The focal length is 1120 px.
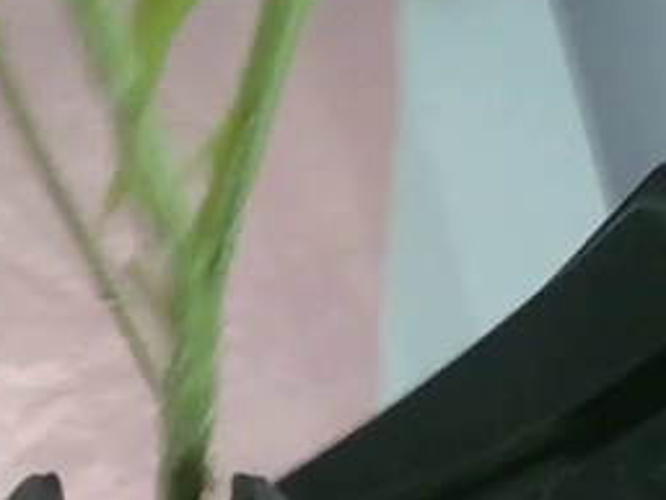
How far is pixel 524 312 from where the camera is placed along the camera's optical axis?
163 mm

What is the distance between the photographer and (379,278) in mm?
628

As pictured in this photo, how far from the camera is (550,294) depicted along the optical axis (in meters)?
0.163

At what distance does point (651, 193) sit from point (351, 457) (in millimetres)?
55

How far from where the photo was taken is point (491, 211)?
0.722m

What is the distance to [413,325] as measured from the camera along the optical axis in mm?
645

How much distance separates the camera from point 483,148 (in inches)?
28.47

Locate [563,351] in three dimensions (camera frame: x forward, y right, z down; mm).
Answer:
(157, 30, 14)

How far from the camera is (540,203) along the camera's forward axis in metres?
0.769

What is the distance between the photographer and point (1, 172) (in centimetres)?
44.8

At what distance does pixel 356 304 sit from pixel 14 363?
0.221m

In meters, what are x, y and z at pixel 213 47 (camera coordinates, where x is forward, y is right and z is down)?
(0.550, -0.060, -0.097)

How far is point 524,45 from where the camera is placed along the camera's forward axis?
77.7 cm

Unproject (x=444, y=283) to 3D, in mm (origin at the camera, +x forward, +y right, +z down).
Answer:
(674, 62, 21)
